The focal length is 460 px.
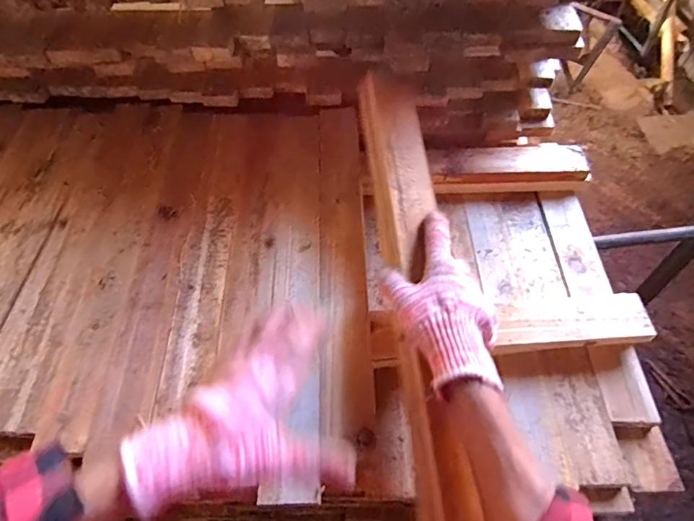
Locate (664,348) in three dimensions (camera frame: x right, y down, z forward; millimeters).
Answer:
(1564, 431, 2258)

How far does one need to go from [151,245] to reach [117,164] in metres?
0.168

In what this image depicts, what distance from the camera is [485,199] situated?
668 millimetres

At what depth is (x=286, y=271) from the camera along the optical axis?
51.5 cm

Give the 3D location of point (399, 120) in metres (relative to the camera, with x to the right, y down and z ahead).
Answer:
(0.061, -0.163, 0.535)

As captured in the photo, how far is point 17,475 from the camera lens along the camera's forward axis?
31.6 cm

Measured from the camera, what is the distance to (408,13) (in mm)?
601

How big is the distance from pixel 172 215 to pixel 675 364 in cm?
246.4

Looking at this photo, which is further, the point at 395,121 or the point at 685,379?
the point at 685,379

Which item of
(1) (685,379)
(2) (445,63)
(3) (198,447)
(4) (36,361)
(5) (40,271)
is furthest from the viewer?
(1) (685,379)

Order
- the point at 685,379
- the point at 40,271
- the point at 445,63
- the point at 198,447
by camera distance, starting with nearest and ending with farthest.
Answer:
the point at 198,447 → the point at 40,271 → the point at 445,63 → the point at 685,379

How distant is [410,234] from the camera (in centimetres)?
47.1

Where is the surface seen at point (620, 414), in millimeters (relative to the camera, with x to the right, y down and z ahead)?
(291, 164, 490)

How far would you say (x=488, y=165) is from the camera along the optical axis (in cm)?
65.4

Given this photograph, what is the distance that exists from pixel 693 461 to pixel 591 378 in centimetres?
198.3

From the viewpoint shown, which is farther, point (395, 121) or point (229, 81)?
point (229, 81)

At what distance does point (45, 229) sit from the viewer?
22.13 inches

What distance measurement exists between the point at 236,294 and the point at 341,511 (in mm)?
370

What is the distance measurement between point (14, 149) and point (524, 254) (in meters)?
0.726

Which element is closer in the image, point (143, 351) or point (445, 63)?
point (143, 351)

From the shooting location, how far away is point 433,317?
0.378 m

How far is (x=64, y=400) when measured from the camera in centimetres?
43.7

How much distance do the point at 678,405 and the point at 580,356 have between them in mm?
2027
